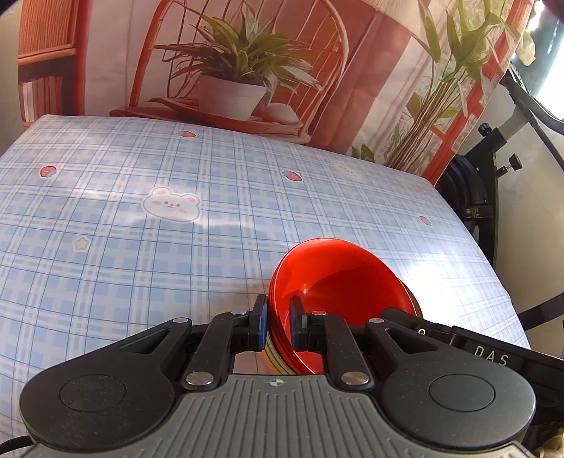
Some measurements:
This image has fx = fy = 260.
Between point (149, 146) and point (289, 264), the one that comes first in depth is point (289, 264).
The z-distance from the camera to point (124, 315) is 18.2 centimetres.
Of the two, point (269, 50) and point (368, 287), the one nearest the camera is point (368, 287).
The distance between the lens and point (107, 60) is 34.7 centimetres.
The Euclidean distance from point (107, 60) to point (149, 146) measures 26.2 centimetres.
The camera sees point (251, 159) at a depth of 39.2 centimetres.
A string stretched from point (251, 159) to point (289, 264) would measure 26.1 centimetres.
